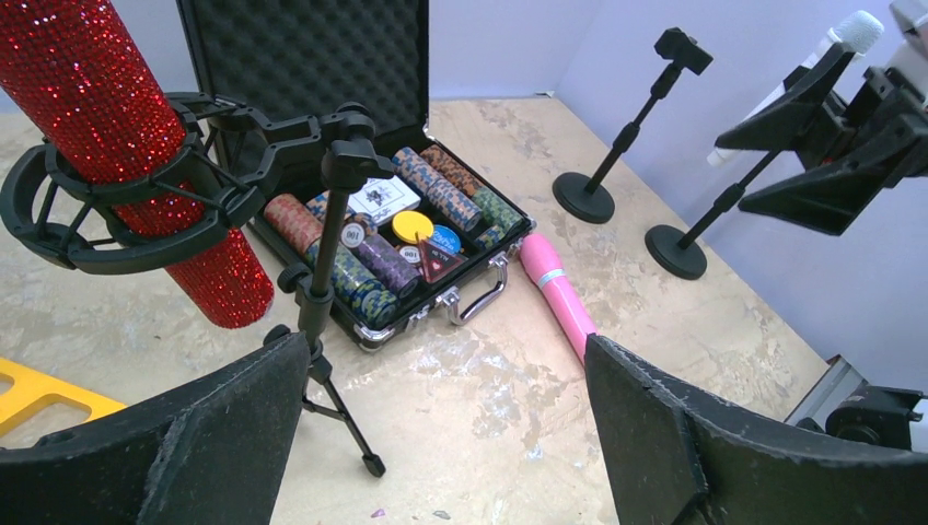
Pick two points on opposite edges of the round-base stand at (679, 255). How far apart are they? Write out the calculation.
Real span: about 10.7 cm
Endpoints: (650, 229), (701, 275)
Span in the image = sqrt((701 - 650)^2 + (275 - 229)^2) = 69 px
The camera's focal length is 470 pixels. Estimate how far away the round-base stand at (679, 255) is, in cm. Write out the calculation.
Depth = focal length * real span / span in the image = 470 * 10.7 / 69 = 72.9 cm
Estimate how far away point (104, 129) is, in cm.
15.2
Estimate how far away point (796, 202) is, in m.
0.382
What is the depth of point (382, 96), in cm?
60.2
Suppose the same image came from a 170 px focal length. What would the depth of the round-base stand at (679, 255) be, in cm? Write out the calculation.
Depth = focal length * real span / span in the image = 170 * 10.7 / 69 = 26.4 cm
